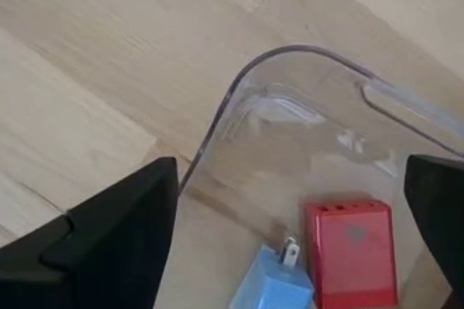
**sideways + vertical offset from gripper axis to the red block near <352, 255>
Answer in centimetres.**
Move 4.4 cm to the right and 11.6 cm down.

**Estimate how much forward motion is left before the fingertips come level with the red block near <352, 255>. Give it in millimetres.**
Close to 112 mm.

